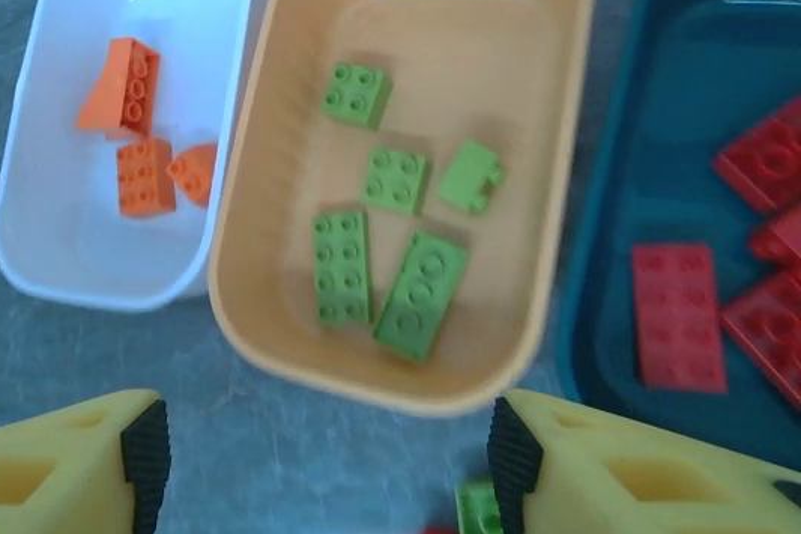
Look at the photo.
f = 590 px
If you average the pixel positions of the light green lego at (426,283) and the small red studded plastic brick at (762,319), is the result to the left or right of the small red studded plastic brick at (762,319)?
left
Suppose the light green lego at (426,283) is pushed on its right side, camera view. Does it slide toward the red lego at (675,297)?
no
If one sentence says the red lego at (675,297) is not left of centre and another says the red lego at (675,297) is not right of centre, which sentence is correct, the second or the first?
the first
